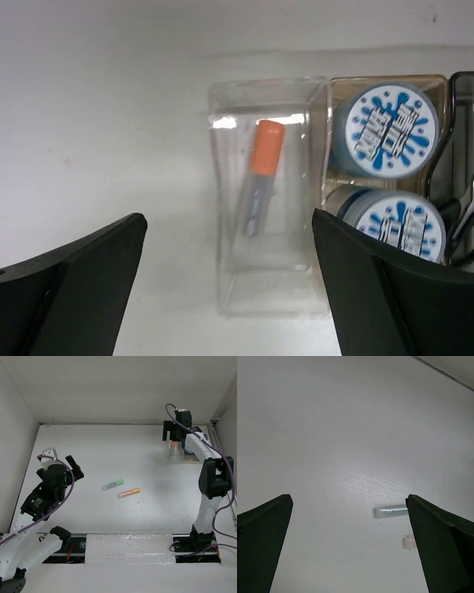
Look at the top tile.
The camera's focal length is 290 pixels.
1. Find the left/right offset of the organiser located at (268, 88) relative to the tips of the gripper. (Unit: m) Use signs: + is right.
0.032
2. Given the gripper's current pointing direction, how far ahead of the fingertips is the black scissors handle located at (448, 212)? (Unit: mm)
55
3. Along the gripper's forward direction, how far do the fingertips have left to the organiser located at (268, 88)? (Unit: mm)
147
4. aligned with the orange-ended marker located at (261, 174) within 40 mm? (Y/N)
N
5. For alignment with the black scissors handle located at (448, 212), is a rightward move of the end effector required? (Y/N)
Y
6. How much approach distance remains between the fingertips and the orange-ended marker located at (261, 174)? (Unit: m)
0.092
